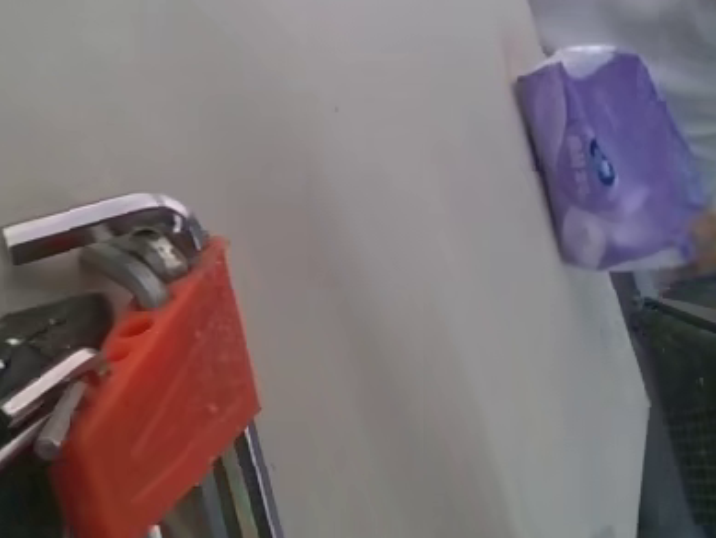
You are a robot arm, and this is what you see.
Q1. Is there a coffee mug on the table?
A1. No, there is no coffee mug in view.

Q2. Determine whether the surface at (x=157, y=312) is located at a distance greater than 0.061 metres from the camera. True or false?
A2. true

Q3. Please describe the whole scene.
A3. A pale, plain tabletop fills most of the view. An orange plastic holder with metal hex keys is at the lower left, and a purple package lies near the table's edge at the upper right. Part of a dark mesh surface shows beyond the table on the right.

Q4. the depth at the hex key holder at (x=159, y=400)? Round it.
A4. 0.08 metres

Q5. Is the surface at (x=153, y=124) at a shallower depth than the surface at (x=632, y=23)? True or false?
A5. true

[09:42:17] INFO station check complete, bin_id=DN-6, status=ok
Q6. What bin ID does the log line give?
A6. DN-6

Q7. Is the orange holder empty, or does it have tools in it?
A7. The orange holder has several metal tools in it.

